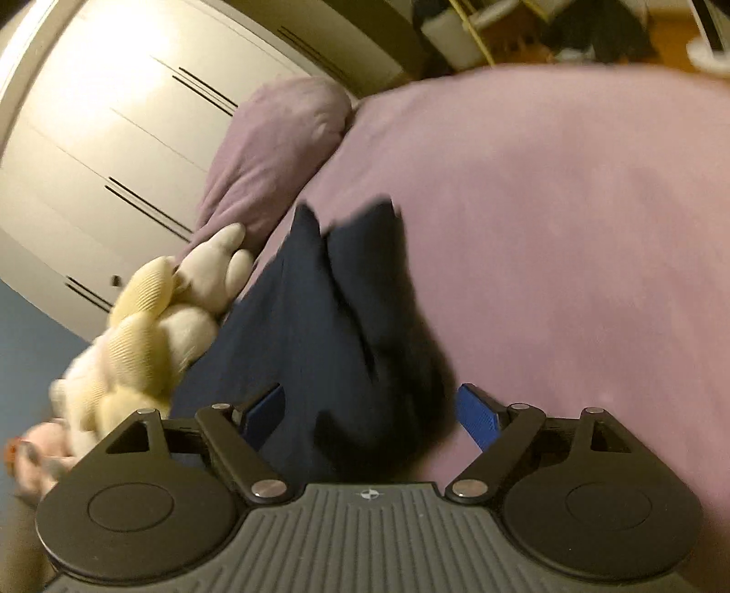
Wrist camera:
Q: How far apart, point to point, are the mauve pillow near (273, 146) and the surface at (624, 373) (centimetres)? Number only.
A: 69.9
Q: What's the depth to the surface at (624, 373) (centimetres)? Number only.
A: 9.2
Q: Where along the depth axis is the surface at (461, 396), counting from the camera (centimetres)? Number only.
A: 12.5
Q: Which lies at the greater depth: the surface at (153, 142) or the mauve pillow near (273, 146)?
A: surface at (153, 142)
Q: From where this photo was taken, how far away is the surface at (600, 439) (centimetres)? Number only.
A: 7.2
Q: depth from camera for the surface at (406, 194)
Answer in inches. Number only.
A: 11.5
